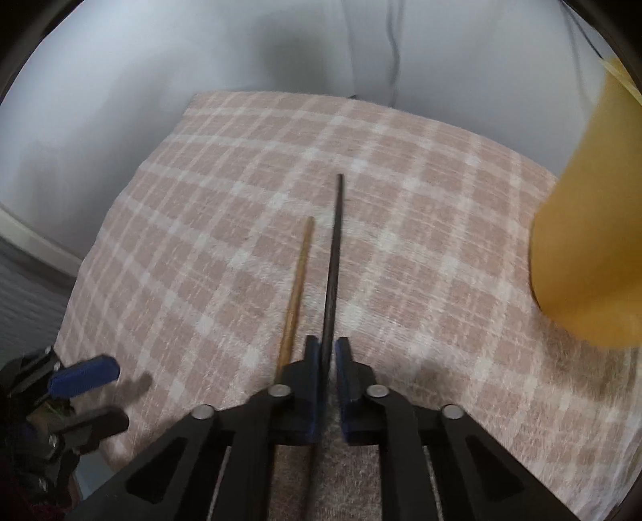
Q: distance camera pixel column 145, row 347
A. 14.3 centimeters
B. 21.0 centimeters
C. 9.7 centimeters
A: A
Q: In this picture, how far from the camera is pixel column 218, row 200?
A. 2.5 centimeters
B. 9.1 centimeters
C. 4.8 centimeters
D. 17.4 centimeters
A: D
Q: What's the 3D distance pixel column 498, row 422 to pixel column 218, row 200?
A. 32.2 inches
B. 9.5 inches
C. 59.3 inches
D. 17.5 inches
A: B
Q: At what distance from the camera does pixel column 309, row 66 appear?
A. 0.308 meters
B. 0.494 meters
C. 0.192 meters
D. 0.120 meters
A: A
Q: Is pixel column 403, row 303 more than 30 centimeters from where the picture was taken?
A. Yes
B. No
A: B
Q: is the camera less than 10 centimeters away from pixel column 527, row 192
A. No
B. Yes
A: A
